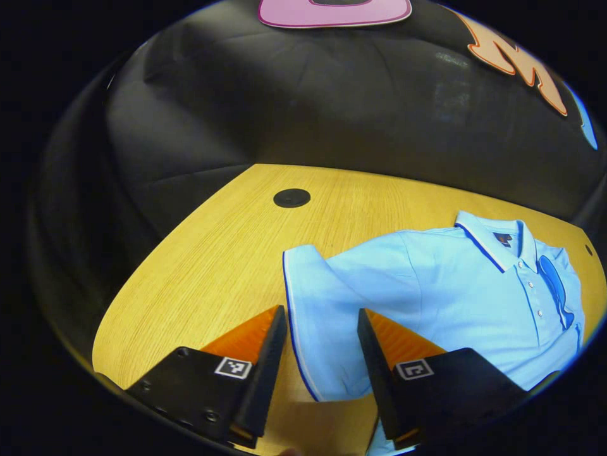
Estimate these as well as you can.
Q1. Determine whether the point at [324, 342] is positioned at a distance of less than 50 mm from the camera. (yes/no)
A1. No

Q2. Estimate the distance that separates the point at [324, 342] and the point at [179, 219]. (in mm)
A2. 508 mm

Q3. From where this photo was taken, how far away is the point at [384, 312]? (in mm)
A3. 133 mm

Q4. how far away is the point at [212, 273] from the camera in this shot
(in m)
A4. 0.175 m

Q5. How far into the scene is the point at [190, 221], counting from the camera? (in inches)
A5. 9.6 in

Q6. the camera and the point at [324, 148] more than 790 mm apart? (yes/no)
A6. No

